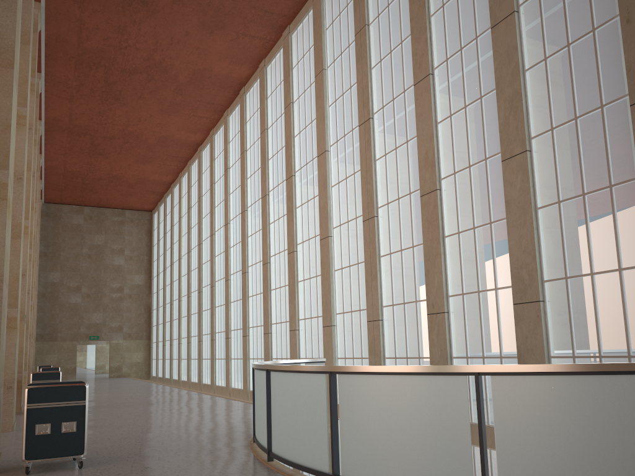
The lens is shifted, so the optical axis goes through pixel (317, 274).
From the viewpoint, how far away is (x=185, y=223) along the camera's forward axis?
44.9 metres

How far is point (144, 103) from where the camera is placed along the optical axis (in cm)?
3360

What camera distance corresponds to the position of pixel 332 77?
2208 centimetres

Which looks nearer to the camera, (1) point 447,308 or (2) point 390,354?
(1) point 447,308

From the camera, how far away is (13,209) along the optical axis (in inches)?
645

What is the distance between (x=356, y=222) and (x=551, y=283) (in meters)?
8.85

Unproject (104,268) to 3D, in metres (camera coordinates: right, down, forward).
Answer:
(-21.68, -0.54, 55.84)

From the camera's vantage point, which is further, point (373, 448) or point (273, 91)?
point (273, 91)

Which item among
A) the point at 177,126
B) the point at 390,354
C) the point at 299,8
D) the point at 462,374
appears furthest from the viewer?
the point at 177,126

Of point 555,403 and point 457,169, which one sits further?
point 457,169

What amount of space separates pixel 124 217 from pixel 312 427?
175 feet

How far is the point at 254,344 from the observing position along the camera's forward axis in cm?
2910

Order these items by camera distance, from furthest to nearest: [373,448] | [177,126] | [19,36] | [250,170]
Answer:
[177,126]
[250,170]
[19,36]
[373,448]

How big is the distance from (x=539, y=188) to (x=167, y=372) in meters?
42.4

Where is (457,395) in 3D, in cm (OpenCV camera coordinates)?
(167, 145, 654)

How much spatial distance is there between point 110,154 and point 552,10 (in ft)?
119

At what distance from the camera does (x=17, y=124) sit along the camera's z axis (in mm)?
16731

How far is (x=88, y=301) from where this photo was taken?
54.8 m

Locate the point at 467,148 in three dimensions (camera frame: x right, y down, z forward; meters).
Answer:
(4.02, -3.38, 14.75)

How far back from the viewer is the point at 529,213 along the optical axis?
12560 mm

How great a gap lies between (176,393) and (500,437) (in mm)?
25077

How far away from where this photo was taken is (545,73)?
12.5 meters

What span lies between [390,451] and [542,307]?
6.70 meters
